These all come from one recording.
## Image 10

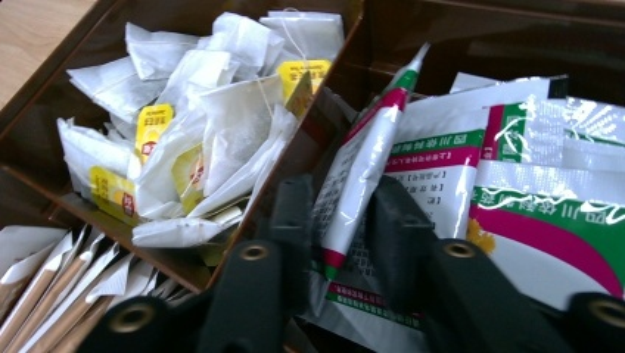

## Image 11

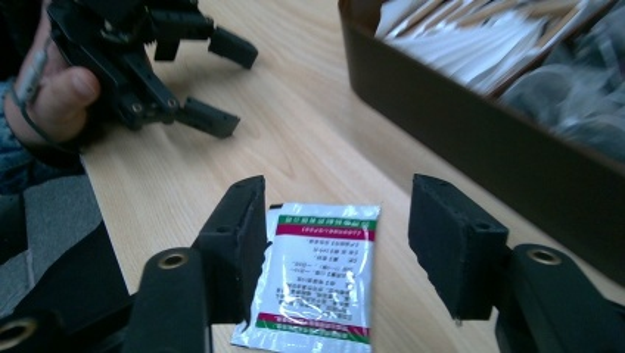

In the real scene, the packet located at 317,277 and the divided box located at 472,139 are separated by 11.0 cm, point to point.
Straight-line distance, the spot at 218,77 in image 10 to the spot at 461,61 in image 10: 10.2 cm.
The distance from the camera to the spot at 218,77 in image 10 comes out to 13.2 cm.
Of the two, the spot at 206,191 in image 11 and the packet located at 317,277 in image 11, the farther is the spot at 206,191 in image 11.
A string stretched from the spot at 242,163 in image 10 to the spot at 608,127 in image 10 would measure 12.8 cm.
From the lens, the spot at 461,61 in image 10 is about 13.4 cm away.
